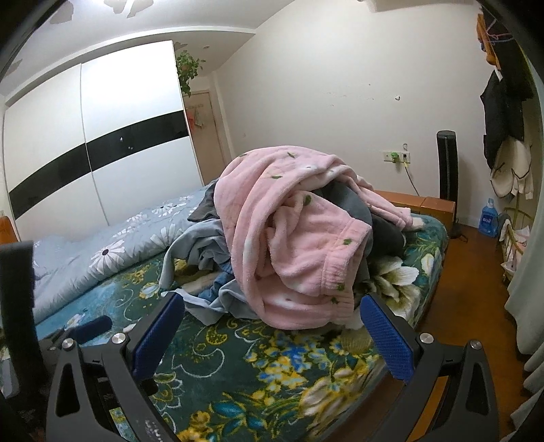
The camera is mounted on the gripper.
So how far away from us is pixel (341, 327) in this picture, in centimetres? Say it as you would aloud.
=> Twenty-eight centimetres
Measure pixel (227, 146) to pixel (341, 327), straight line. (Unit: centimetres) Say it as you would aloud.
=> Three hundred seventy-nine centimetres
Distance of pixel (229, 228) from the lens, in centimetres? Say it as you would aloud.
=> Thirty-one centimetres
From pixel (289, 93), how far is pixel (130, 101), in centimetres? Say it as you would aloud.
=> One hundred seventy-two centimetres
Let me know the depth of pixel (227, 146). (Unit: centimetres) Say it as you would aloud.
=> Three hundred fifty-two centimetres
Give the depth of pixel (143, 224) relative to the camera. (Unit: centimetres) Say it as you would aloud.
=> Eighty-six centimetres
